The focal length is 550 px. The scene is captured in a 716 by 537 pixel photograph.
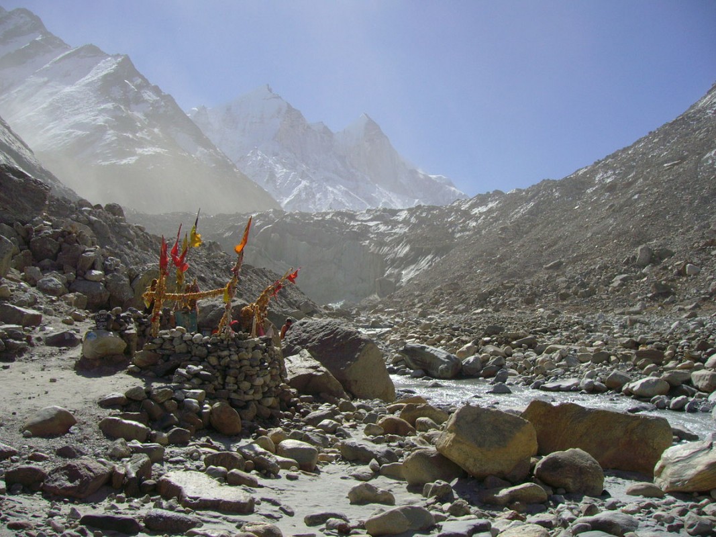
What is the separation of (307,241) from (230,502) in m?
61.6

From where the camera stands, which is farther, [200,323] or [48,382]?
[200,323]

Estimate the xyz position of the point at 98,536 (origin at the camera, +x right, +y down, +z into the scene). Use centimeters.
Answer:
(-191, 198, 405)

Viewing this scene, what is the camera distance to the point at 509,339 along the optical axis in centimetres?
1942

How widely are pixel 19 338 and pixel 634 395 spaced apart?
477 inches

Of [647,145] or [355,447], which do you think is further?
[647,145]

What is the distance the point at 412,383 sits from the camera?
1541 centimetres

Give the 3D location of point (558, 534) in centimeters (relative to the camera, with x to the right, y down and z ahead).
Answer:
(160, 212, 438)

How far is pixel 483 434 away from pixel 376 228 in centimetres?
6419

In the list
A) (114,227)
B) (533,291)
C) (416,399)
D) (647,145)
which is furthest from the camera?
(647,145)

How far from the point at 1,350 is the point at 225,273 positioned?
61.6 ft

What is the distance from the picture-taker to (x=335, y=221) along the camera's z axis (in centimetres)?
7212

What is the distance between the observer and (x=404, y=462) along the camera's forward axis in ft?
20.7

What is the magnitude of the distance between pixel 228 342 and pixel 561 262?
91.0 ft

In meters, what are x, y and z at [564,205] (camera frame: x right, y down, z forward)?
(17.25, -5.29, 45.81)

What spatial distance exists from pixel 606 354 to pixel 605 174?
119 ft

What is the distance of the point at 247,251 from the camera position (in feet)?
190

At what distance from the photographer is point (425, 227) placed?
62469mm

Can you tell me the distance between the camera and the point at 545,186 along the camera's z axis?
53.8m

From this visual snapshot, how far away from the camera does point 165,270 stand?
9812mm

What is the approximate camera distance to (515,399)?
12.7 meters

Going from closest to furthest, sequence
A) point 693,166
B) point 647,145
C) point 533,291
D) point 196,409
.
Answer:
point 196,409 → point 533,291 → point 693,166 → point 647,145

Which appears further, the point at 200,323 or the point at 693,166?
the point at 693,166
